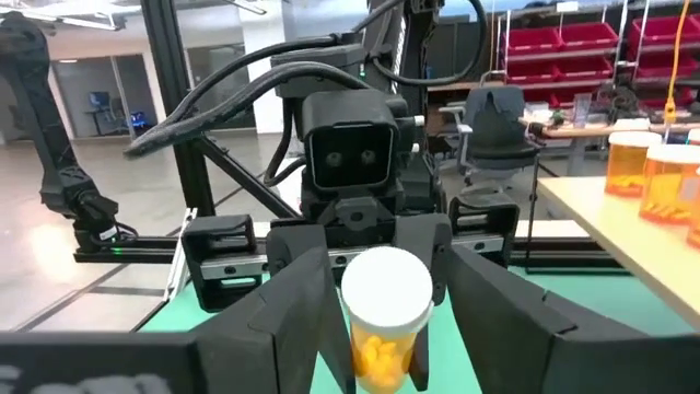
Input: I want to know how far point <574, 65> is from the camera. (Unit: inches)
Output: 141.9in
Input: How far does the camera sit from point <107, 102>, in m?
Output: 4.604m
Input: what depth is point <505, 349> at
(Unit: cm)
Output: 7.2cm
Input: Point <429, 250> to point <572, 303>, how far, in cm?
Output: 10.7cm
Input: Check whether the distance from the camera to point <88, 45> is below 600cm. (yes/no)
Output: yes
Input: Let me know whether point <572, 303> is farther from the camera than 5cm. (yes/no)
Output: yes
